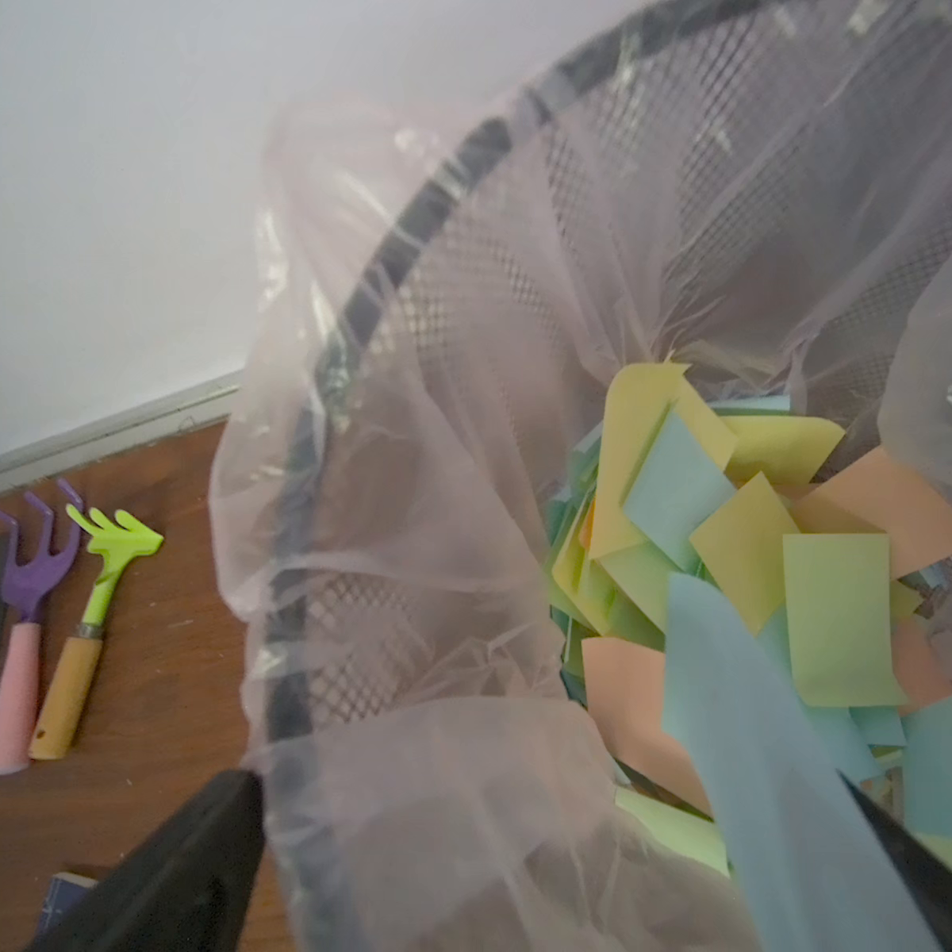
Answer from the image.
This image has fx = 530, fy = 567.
Along the gripper's pointing direction, the pale yellow sticky note at pixel (735, 543) lies ahead of the fingertips by 14.4cm.
From the fingertips, the distance to the light blue sticky note at pixel (826, 894) comes to 5.0cm.
With respect to the gripper tips, the lateral displacement of the pale yellow sticky note at pixel (735, 543) is 10.7cm to the right.
